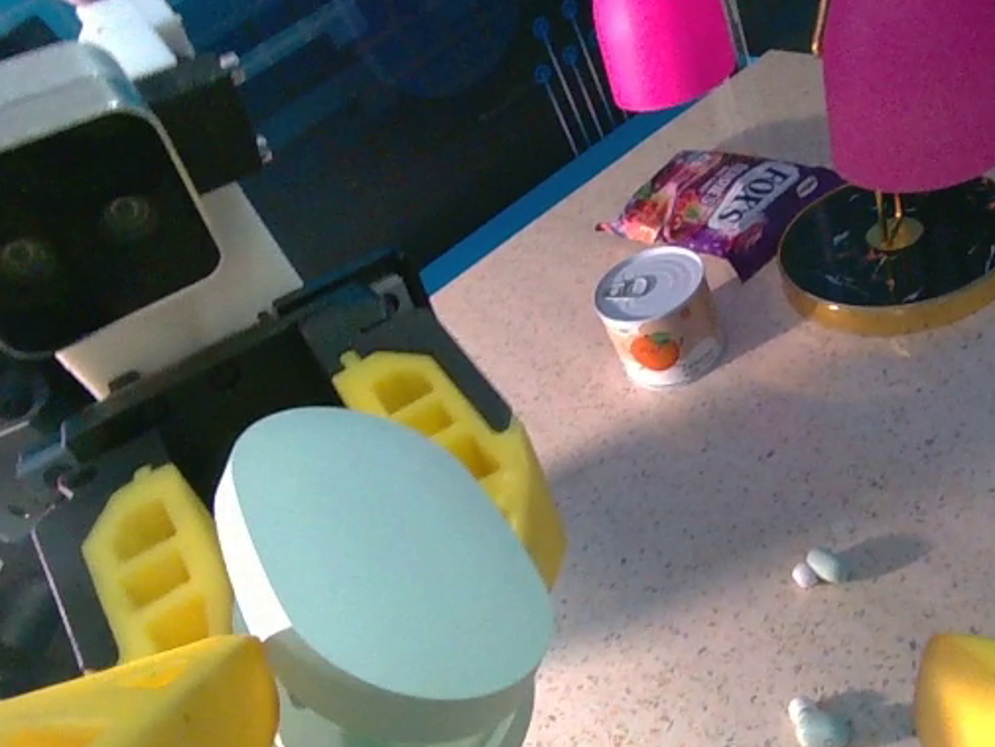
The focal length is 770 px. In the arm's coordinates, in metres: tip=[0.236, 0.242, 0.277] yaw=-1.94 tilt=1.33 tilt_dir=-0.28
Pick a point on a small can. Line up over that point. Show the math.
Small can: at (653, 302)
Where the gripper would land: below the picture
Error right in the picture ≈ -0.028 m
Error up in the picture ≈ 0.358 m
Picture right, in the arm's axes = (cos(yaw), sin(yaw)) = (cos(-1.94), sin(-1.94)) = (-0.361, -0.933)
Picture up, in the arm's axes = (-sin(yaw), cos(yaw)) = (0.933, -0.361)
Move = error right * picture right + error up * picture up = -0.028 * (-0.361, -0.933) + 0.358 * (0.933, -0.361) = (0.344, -0.103) m
Target = tip + move = (0.236, 0.242) + (0.344, -0.103) = (0.580, 0.139) m
Distance to move = sqrt(0.344^2 + (-0.103)^2) = 0.359 m
Lined up already (within 0.02 m)? 0.359 >= 0.02, so no
